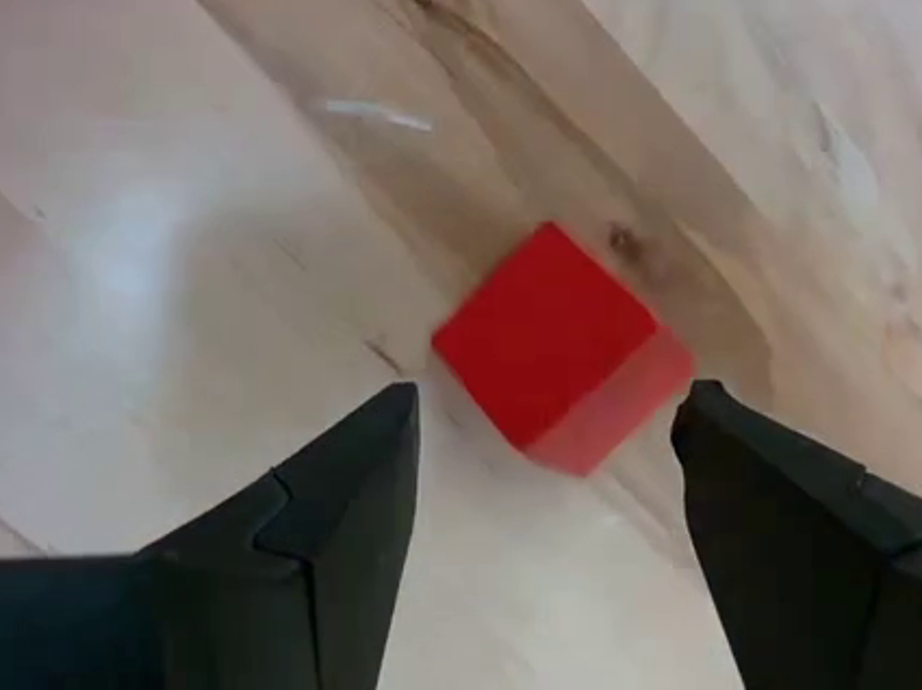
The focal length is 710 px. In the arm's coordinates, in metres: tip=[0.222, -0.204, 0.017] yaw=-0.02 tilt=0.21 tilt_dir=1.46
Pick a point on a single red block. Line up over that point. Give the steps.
Single red block: at (560, 350)
Spot straight below the gripper: (557, 398)
Offset right in the image ≈ 0.001 m
Offset up in the image ≈ 0.007 m
Image right, in the arm's axes = (cos(yaw), sin(yaw)) = (cos(-0.02), sin(-0.02)) = (1.000, -0.020)
Image up, in the arm's axes = (-sin(yaw), cos(yaw)) = (0.020, 1.000)
Move = offset right × image right + offset up × image up = 0.001 × (1.000, -0.020) + 0.007 × (0.020, 1.000) = (0.001, 0.007) m
Goal = tip + move = (0.222, -0.204) + (0.001, 0.007) = (0.223, -0.197) m
Distance to move = √(0.001² + 0.007²) = 0.007 m
Lined up before the move (within 0.02 m)? 0.007 < 0.02, so yes
